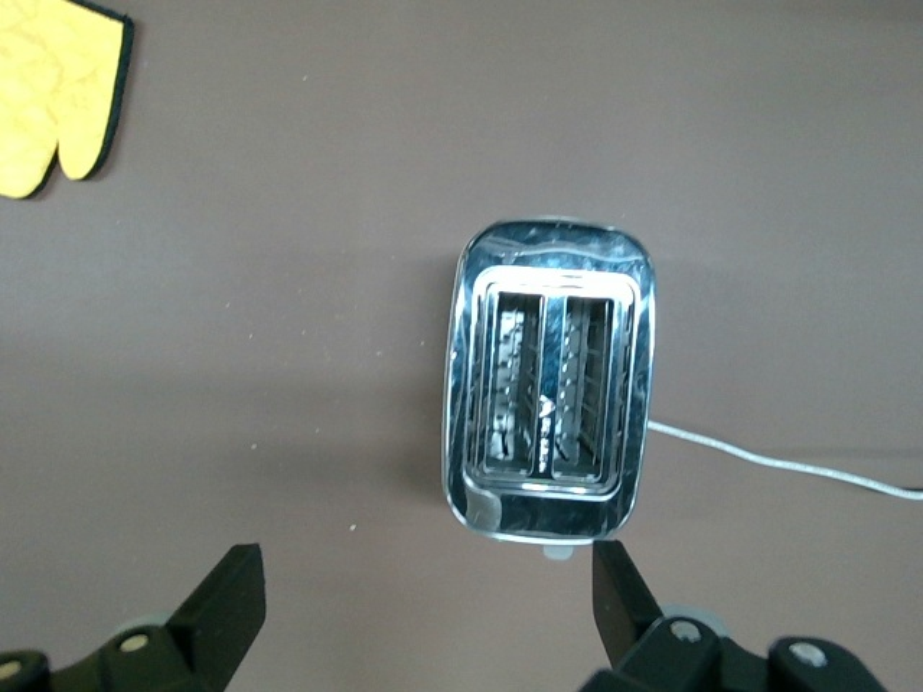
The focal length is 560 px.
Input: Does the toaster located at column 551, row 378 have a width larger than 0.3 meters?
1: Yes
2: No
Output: 2
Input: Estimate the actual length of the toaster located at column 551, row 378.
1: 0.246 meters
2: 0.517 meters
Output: 1
